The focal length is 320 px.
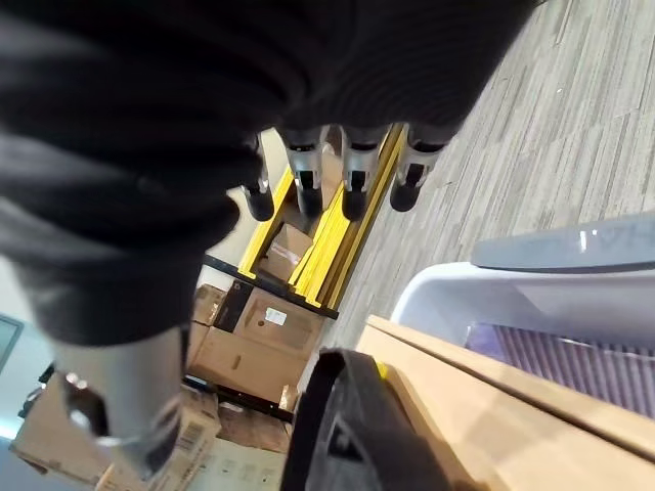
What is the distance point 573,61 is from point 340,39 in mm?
1179

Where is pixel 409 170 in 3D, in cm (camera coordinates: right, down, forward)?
(5.1, -4.7, 16.8)

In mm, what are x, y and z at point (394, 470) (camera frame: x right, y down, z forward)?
(32, 80, 123)

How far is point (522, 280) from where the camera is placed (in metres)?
0.213

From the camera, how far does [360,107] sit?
0.357 ft

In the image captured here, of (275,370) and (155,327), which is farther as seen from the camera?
(275,370)

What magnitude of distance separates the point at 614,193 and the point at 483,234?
0.320 metres

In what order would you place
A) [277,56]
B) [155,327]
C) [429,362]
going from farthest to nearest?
[429,362] → [155,327] → [277,56]

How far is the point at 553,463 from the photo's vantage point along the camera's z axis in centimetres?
9.4

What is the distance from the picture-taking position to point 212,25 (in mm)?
62

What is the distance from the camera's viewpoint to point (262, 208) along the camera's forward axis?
0.204 meters

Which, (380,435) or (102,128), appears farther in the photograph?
(380,435)

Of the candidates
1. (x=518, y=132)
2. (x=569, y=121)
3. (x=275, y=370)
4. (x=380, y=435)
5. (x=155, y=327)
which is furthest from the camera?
(x=275, y=370)

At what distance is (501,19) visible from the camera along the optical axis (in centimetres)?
8.4

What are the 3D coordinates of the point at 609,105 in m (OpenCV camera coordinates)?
(0.689, -0.359, 0.735)

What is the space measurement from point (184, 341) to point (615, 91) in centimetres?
105.8

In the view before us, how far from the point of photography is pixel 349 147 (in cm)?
15.5

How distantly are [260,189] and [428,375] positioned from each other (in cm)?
13.8

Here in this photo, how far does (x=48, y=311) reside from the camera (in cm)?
8.6

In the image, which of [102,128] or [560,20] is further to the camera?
[560,20]

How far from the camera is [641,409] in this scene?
0.160m

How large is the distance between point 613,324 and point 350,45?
8.05 inches

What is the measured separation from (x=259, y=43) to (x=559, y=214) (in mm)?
903
